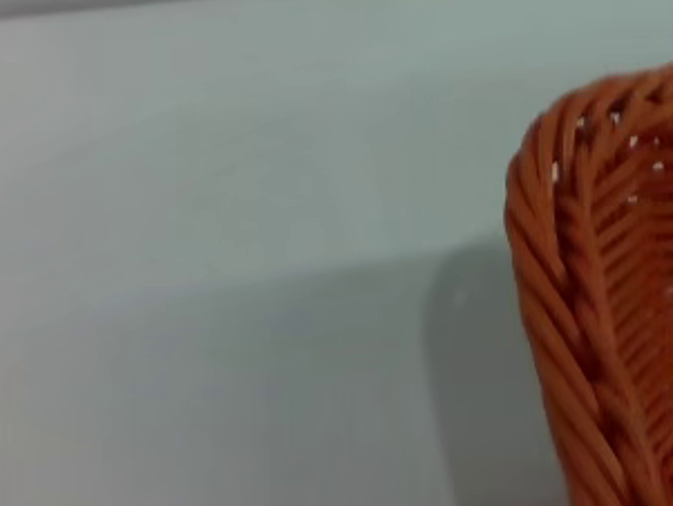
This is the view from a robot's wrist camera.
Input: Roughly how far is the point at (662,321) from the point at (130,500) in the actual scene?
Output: roughly 14.7 cm
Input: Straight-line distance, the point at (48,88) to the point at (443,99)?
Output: roughly 13.2 cm
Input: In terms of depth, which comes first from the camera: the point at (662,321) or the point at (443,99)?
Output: the point at (662,321)
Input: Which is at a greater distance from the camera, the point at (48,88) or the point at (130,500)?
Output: the point at (48,88)
